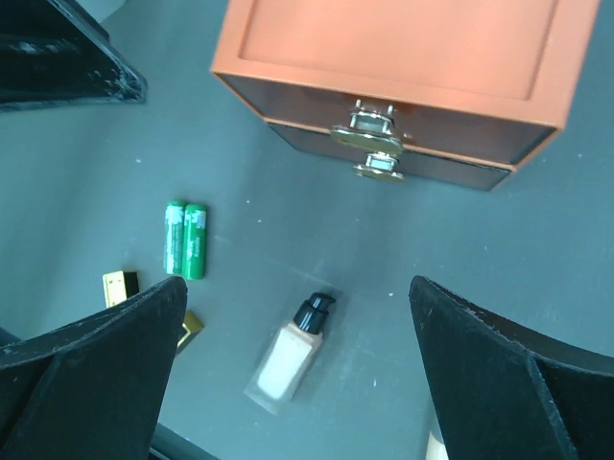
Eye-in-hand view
Estimate the distance between the camera and the surface at 31,29. (in inches) 5.7 inches
How far is the surface at 59,32 from me, looking through this camera, in inches? 5.9 inches
Can you tell if the surface at 201,181 is closer to the camera than the surface at 366,275? Write 1 for yes and 0 for no. 0
Of the surface at 115,56 and the surface at 607,341, which sits deeper in the scene? the surface at 607,341
how far the surface at 59,32 from the surface at 607,341
(in inches) 14.3 inches
How far into the scene is the surface at 364,208, counting from the camera, in inches? 12.3 inches
